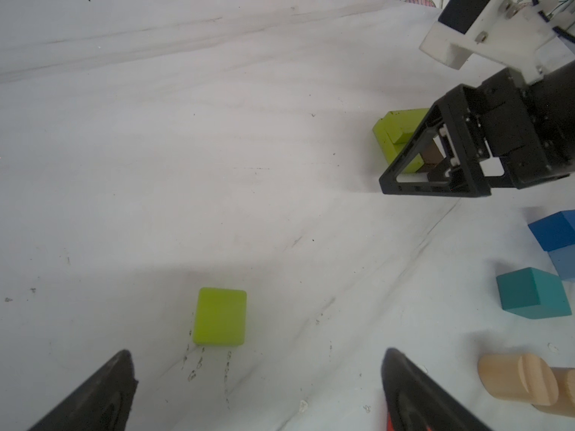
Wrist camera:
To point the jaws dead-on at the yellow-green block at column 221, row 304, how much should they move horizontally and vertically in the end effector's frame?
2.2 centimetres left, 2.5 centimetres down
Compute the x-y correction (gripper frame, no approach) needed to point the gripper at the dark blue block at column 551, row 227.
30.4 centimetres right, 3.7 centimetres down
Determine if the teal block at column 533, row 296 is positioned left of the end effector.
no
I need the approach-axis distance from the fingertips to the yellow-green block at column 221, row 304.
5.7 centimetres
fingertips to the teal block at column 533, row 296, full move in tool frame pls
22.7 centimetres right, 5.8 centimetres down, 9.6 centimetres forward
